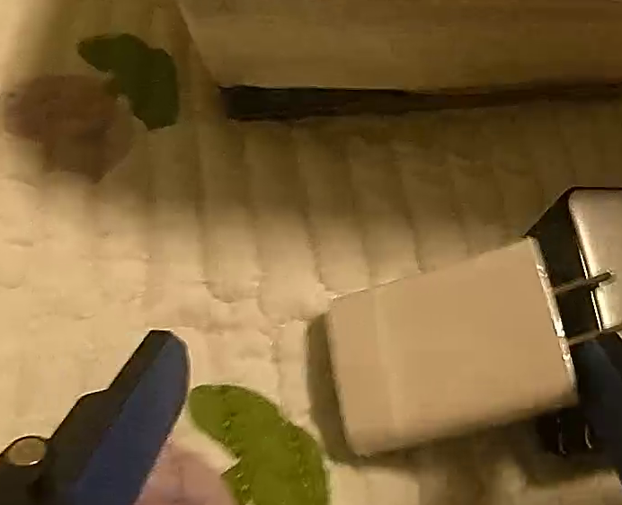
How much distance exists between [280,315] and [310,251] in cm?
2.0

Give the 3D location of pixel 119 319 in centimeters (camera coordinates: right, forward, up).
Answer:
(-4.7, 13.0, -1.7)

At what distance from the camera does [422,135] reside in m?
0.169

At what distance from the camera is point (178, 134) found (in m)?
0.160

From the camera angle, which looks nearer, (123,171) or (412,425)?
(412,425)

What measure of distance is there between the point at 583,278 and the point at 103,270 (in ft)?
0.388

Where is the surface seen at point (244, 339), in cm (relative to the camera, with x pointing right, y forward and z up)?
(-1.7, 13.9, -2.2)

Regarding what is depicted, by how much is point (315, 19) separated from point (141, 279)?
0.252 feet

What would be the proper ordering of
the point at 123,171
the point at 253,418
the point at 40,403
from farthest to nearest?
1. the point at 123,171
2. the point at 253,418
3. the point at 40,403

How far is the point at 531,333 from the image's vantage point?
111mm

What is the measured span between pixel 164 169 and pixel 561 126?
0.423ft

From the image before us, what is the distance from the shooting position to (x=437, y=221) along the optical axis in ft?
0.518

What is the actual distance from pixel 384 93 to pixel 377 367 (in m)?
0.078

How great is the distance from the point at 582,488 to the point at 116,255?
135mm

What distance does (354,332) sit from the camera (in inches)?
5.09

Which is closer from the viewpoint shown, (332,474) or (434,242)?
(332,474)

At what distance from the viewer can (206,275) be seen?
143 millimetres

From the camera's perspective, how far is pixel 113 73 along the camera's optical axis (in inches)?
6.51

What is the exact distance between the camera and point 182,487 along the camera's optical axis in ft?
0.355

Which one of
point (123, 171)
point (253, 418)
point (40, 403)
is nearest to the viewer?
point (40, 403)

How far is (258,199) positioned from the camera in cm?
15.5

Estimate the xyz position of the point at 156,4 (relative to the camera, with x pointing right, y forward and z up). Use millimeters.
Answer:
(-58, 181, 87)

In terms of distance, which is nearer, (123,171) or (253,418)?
(253,418)
